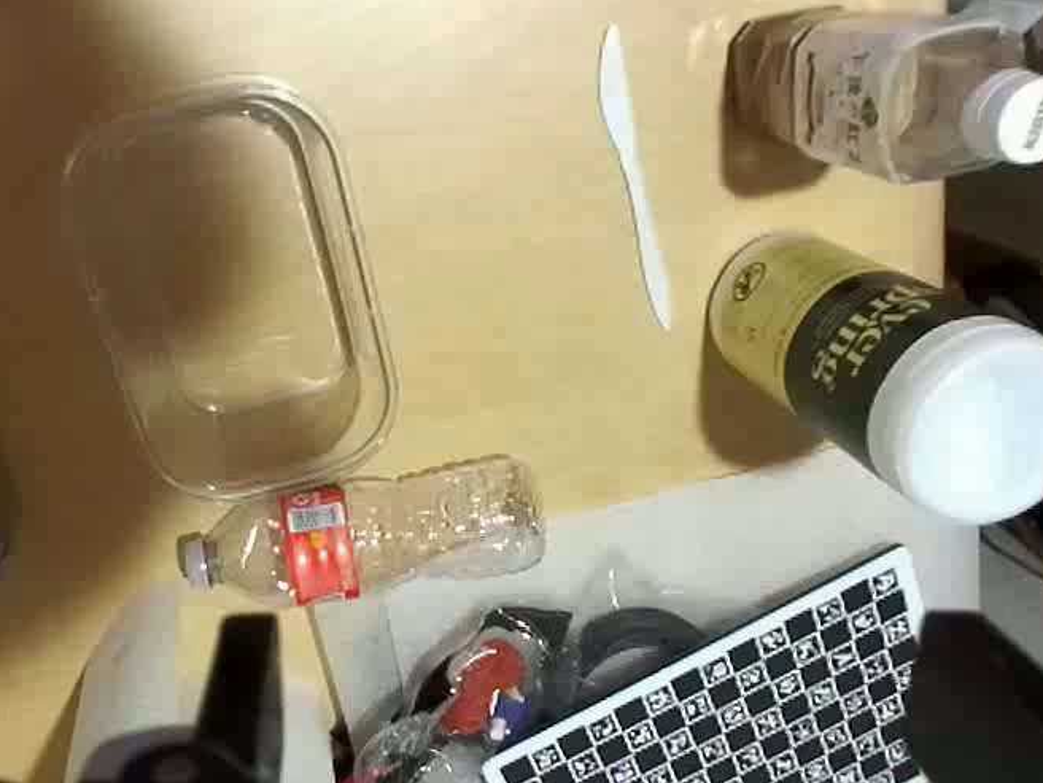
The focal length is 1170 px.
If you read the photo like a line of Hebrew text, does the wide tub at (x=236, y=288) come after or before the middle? after
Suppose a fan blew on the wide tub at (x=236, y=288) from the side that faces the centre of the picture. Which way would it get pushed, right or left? left
